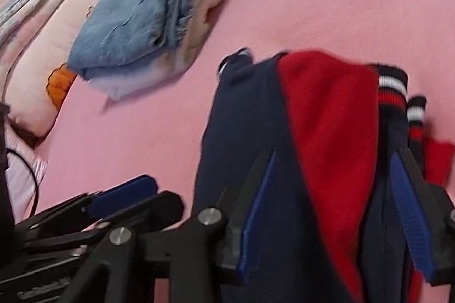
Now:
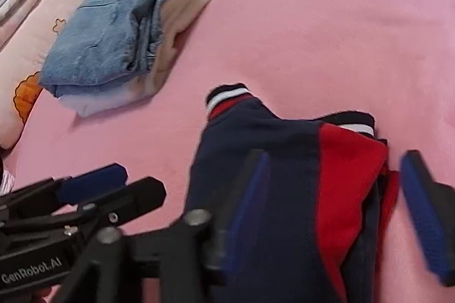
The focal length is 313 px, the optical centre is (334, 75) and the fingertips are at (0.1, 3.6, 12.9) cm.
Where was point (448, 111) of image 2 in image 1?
out of view
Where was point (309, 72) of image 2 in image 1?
[352, 36]
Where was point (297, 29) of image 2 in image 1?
out of view
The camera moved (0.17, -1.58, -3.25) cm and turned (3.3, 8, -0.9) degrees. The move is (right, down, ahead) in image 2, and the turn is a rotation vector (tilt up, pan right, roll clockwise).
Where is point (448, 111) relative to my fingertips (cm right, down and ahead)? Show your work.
In image 1: out of view, so can't triangulate
Depth ≈ 23.4 cm
Right of the camera ≈ 9.0 cm
Down from the camera ≈ 2.8 cm
From the fingertips = (right, down, depth) − fingertips = (9.0, 2.8, 23.4) − (0.1, 3.6, 12.9) = (8.9, -0.8, 10.5) cm
Would closing now pinch that exact spot? no
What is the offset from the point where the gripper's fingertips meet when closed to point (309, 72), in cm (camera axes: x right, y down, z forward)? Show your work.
In image 1: (352, 36)
Lens distortion: small
Corrected for the turn = (352, 36) rotated by (-3.3, -8, 0.9) degrees = (309, 54)
Parallax in y = 54 − 72 = -18 px
Pixels from centre = 54 − 75 = -21 px
Depth = (focal length × move down − pixels from centre × move ahead) / parallax = (313 × (-1.58) − (-21) × (-3.25)) / (-18) = (-494.54 − 68.25) / (-18) = -562.79 / (-18) = 31.3 cm
Right of the camera = (x − centre x) × depth / focal length = (309 − 334) × 31.3 / 313 = -2.5 cm
Down from the camera = (y − centre y) × depth / focal length = (72 − 75) × 31.3 / 313 = -0.3 cm
From the fingertips = (right, down, depth) − fingertips = (-2.5, -0.3, 31.3) − (0.1, 3.6, 12.9) = (-2.6, -3.9, 18.4) cm
Would closing now pinch that exact spot? no
